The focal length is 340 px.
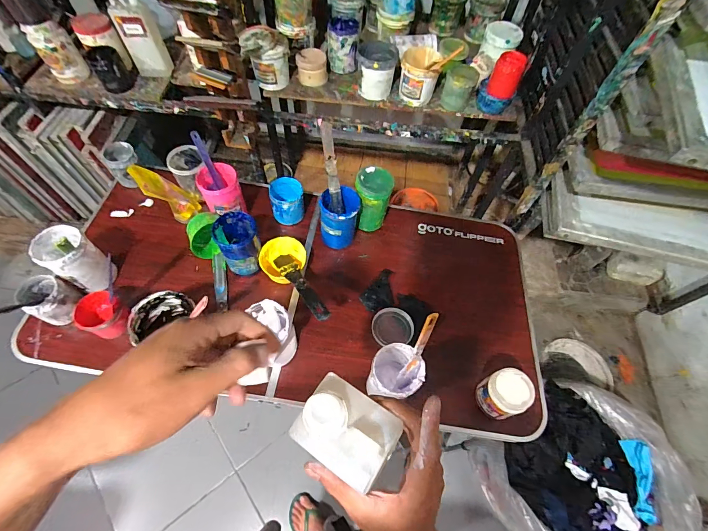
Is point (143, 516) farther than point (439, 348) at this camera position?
Yes

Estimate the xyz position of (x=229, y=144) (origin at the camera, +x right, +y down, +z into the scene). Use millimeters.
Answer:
(-401, -389, 1083)

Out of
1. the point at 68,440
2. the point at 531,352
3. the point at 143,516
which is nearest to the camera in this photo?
the point at 68,440

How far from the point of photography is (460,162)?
177.2 centimetres

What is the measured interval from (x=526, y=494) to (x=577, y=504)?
12.7 centimetres

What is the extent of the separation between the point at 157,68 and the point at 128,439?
1.263 metres

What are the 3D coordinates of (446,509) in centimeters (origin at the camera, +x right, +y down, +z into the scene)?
(33.8, 89.7, 123.8)

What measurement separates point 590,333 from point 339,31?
162.7cm

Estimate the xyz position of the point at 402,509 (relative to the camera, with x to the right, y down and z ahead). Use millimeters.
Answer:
(41, 206, 284)

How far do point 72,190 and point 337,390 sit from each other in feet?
5.444

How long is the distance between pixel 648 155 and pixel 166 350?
89.0cm

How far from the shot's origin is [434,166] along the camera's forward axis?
5.926 ft

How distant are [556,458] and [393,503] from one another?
96.4 cm

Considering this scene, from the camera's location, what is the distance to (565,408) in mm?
1073

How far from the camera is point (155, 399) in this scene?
201 mm

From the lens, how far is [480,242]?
971 millimetres

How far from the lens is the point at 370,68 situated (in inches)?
39.37

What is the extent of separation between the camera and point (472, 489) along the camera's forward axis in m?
1.228

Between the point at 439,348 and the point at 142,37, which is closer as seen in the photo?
the point at 439,348

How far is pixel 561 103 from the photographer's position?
89.0 centimetres

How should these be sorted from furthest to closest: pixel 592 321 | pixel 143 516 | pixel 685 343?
1. pixel 592 321
2. pixel 685 343
3. pixel 143 516

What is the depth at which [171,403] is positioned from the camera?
0.663 feet

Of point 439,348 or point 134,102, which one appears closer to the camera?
point 439,348
